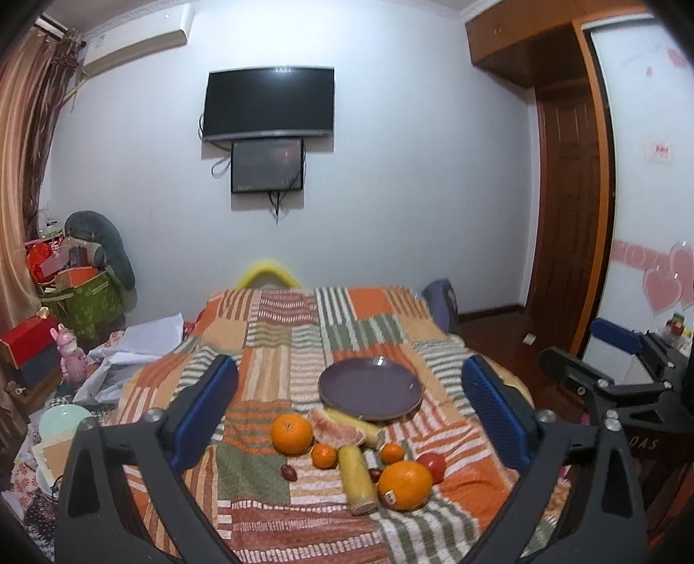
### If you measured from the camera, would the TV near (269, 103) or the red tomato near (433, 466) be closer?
the red tomato

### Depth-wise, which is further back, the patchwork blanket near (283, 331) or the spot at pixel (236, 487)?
the patchwork blanket near (283, 331)

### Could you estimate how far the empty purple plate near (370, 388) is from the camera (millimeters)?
492 millimeters

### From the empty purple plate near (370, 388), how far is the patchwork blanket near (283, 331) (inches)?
11.7 inches

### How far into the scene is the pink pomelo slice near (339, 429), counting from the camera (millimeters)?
362 millimeters

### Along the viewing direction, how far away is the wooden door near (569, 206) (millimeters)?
1501 millimeters

